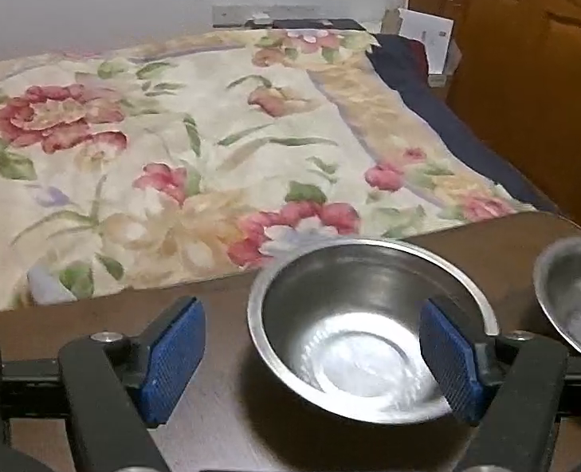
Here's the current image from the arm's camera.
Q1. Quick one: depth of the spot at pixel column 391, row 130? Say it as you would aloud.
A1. One hundred thirteen centimetres.

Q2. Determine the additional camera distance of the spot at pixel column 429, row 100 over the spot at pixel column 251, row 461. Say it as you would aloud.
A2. One hundred centimetres.

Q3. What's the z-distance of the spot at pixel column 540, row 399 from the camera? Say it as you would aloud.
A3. Eight centimetres.

